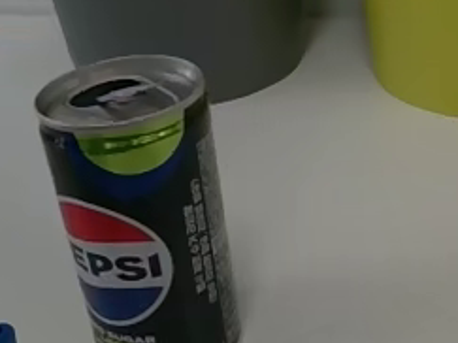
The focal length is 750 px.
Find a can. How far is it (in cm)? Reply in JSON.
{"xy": [134, 174], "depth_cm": 21.3}
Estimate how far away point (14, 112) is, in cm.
47.8
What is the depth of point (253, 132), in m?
0.424
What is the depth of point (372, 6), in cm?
44.6
